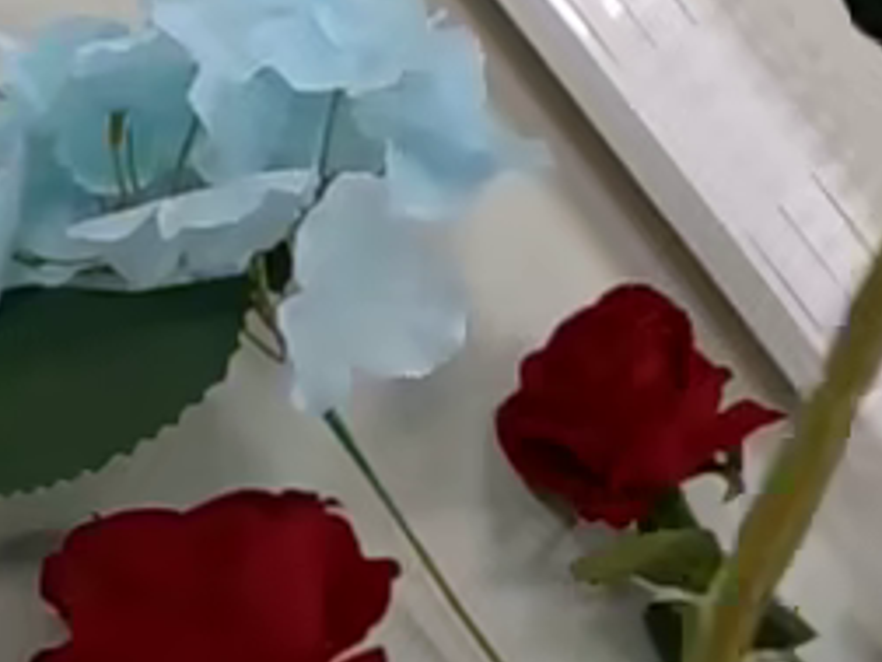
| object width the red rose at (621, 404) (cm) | 7.1 |
